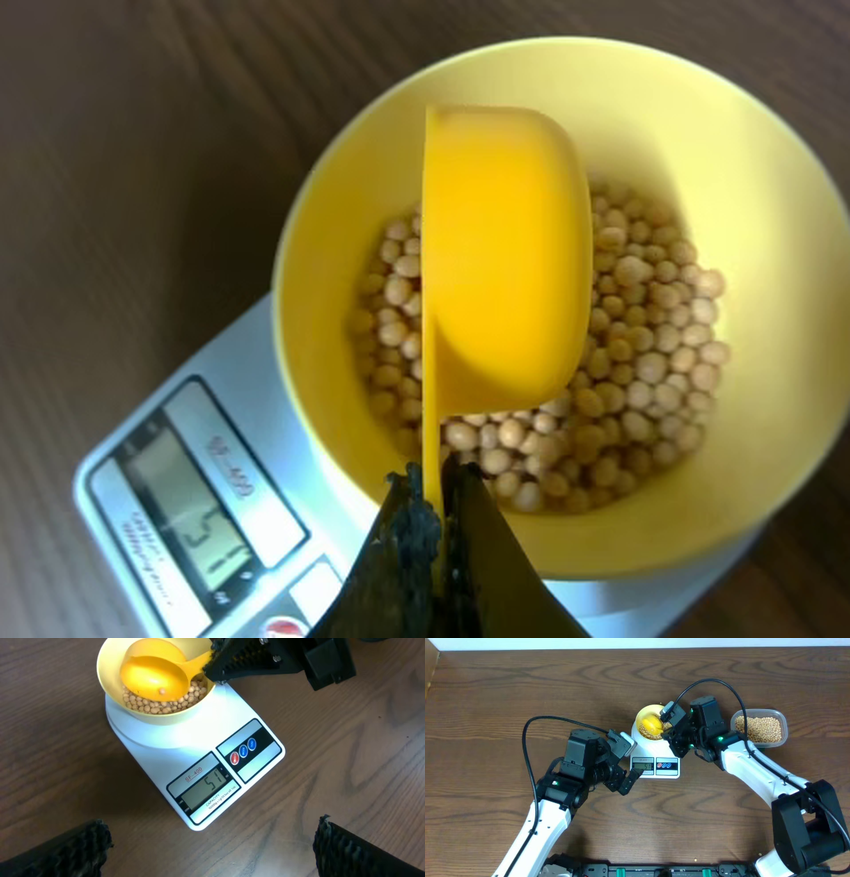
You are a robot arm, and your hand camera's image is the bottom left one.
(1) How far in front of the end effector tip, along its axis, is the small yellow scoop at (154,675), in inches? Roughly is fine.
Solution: 5
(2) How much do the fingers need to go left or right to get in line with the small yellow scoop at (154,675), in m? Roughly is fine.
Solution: left by 0.05
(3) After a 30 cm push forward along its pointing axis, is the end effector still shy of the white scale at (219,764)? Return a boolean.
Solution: false
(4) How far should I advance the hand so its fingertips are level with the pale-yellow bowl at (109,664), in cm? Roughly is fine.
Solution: 16
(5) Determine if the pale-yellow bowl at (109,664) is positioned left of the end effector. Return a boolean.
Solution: true
